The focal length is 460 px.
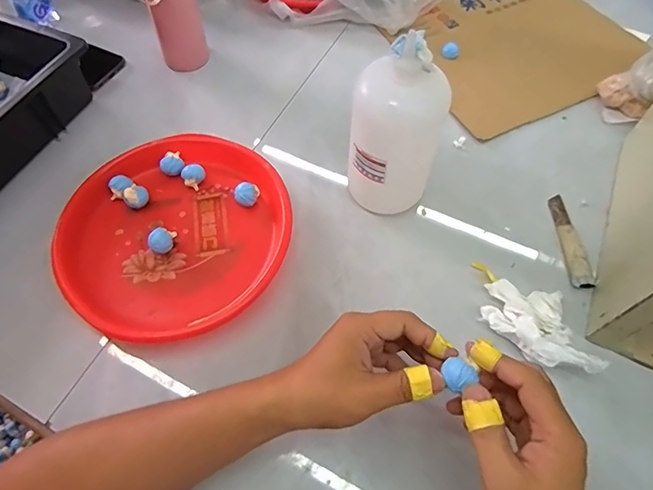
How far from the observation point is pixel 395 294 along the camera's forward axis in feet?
1.623

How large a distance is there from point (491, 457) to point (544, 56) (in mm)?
585

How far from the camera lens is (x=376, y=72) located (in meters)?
0.424

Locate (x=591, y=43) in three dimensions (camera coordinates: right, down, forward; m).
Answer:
(0.395, -0.302, 0.678)

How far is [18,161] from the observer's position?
1.813ft

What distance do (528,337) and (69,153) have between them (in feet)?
1.919

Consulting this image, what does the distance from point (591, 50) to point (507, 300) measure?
1.460ft

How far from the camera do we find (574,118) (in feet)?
2.021

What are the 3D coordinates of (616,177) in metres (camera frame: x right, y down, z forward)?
(0.348, -0.084, 0.566)

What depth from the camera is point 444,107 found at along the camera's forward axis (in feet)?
1.430

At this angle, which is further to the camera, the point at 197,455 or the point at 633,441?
the point at 633,441

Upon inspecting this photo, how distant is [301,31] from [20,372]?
598mm

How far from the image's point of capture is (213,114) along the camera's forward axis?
648mm

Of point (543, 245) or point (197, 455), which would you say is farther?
point (543, 245)

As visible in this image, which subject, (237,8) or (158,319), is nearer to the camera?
(158,319)

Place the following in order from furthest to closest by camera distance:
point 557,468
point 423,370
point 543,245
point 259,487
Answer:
point 543,245, point 259,487, point 423,370, point 557,468

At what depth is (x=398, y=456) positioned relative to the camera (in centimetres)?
43.1

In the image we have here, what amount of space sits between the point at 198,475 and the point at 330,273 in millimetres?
227

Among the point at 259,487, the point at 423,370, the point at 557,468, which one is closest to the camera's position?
the point at 557,468

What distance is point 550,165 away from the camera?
57.9 cm

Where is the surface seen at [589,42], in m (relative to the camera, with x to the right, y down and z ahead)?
(0.392, -0.304, 0.679)

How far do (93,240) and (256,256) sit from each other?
0.185 metres

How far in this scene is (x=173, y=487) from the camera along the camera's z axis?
37.3 cm
